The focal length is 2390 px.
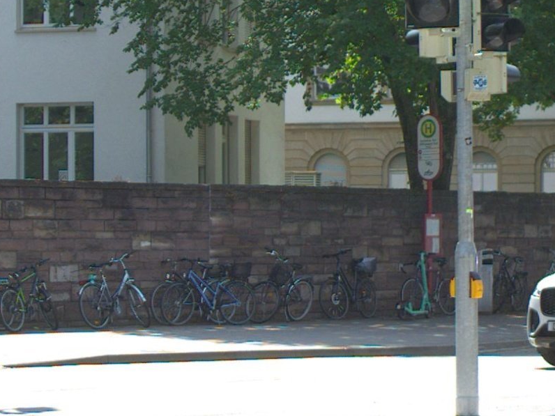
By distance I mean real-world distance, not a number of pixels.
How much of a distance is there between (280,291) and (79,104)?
1212cm

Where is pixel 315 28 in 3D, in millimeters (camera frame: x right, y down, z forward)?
(628, -2966, 40057)

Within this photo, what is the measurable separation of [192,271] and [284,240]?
7.29ft

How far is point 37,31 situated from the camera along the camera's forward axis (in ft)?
165

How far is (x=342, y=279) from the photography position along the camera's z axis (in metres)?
41.0

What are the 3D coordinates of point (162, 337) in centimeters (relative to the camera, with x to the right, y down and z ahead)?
(-167, 187, 3454)

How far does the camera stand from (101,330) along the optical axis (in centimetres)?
3634

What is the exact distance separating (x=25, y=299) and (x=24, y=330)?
58 centimetres

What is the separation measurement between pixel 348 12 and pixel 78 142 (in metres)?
15.7

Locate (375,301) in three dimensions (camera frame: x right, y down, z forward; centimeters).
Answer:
(168, 160, 4119)

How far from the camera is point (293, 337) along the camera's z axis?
35507mm

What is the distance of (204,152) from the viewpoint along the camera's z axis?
166 ft

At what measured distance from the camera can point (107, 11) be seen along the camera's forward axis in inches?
1707

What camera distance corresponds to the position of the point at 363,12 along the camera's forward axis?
39576mm

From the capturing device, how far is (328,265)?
133 feet

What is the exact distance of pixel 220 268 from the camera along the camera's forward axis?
38.7 m
